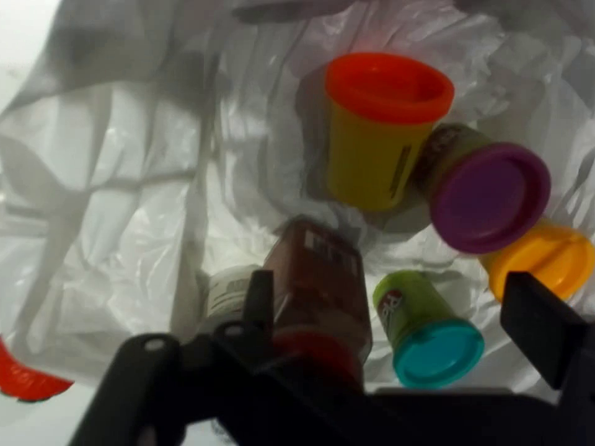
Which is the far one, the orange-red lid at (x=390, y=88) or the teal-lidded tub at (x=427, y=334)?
The teal-lidded tub
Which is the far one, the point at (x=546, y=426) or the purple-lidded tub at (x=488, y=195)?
The purple-lidded tub at (x=488, y=195)
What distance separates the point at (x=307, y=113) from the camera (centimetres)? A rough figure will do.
21 cm
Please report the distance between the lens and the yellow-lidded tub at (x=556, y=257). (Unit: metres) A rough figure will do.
0.21 m
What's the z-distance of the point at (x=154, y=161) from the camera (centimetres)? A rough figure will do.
17 cm
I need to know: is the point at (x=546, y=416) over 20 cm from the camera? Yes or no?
No
